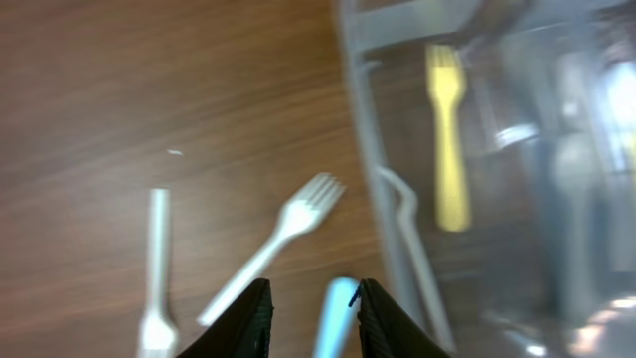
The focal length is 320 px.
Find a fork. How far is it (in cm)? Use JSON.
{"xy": [305, 209], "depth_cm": 28.4}
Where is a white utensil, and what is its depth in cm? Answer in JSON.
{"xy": [157, 331], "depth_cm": 27.7}
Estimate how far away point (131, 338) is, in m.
0.28
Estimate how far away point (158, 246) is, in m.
0.29
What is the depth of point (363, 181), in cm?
28.3
